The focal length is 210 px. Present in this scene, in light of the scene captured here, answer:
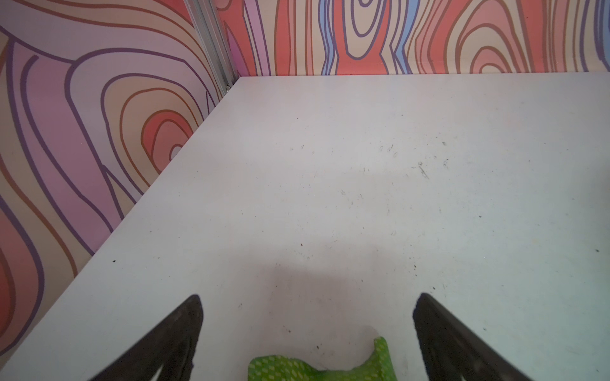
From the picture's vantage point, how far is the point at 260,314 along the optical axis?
15.7 cm

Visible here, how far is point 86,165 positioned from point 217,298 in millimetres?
229

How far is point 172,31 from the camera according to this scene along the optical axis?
1.104ft

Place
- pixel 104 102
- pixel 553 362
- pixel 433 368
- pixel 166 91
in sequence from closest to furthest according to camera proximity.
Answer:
pixel 433 368 → pixel 553 362 → pixel 104 102 → pixel 166 91

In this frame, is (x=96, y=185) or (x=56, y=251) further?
(x=96, y=185)

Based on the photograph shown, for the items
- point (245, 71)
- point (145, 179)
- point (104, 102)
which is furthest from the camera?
point (245, 71)

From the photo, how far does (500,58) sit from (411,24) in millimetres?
153

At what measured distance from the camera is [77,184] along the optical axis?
0.241 meters

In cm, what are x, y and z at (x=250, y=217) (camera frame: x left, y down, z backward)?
(5.5, 2.8, -21.1)

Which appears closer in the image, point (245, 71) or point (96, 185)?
point (96, 185)

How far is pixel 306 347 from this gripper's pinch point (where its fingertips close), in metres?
0.068

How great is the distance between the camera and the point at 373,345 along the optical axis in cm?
13.8

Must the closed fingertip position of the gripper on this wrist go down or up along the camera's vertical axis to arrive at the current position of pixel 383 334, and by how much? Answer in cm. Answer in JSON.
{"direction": "down", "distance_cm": 4.1}

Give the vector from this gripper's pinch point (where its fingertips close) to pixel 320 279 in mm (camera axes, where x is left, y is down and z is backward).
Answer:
(-12, 17, -73)

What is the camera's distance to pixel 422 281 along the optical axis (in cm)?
15.9

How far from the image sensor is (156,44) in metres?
0.314

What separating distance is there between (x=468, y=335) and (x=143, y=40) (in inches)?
16.93

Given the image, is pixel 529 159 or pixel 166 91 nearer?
pixel 529 159

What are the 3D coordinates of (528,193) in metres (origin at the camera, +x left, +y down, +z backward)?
(-0.201, 0.006, -0.193)

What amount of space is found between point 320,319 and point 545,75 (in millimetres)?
434

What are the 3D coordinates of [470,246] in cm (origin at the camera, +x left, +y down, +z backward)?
(-13.1, 4.4, -17.0)

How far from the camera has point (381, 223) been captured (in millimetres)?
191

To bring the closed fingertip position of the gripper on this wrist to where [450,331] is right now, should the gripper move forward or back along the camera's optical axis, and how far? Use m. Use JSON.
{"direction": "back", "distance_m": 0.022}

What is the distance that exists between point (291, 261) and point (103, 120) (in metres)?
0.283

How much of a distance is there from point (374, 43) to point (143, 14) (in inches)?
13.71

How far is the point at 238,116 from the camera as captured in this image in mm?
330

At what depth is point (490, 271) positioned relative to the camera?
0.157m
